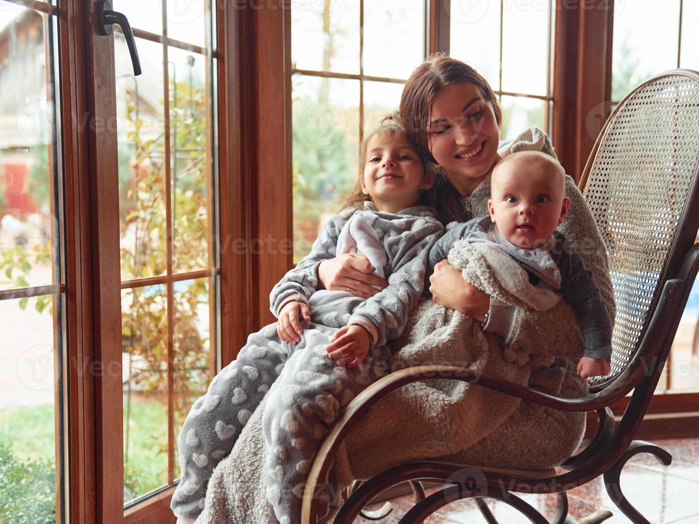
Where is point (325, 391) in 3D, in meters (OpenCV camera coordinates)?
(-0.04, 0.23, 1.20)

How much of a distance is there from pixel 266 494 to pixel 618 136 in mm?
1248

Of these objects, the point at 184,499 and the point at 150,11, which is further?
the point at 150,11

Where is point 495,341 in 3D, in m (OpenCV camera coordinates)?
(0.29, 0.16, 1.31)

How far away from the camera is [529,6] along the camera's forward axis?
2.63 m

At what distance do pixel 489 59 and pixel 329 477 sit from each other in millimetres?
1883

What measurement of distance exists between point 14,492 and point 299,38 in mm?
1518

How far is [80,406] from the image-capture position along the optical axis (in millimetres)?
1695

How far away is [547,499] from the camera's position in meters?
2.33

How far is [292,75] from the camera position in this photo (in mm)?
2103

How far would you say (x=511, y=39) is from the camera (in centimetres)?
259

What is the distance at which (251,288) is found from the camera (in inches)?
84.9

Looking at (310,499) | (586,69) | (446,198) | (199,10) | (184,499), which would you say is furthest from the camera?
(586,69)

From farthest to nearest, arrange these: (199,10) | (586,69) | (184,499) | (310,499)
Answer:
(586,69) → (199,10) → (184,499) → (310,499)

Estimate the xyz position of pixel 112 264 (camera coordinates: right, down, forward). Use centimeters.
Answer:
(-62, 1, 173)

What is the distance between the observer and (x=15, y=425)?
1.59 m

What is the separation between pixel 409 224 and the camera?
1.48 meters

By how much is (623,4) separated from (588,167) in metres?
1.30

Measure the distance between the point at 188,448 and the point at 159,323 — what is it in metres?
0.73

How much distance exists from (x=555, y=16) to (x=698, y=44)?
0.68 m

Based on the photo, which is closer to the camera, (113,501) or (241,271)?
(113,501)

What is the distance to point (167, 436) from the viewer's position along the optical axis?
2.04 m
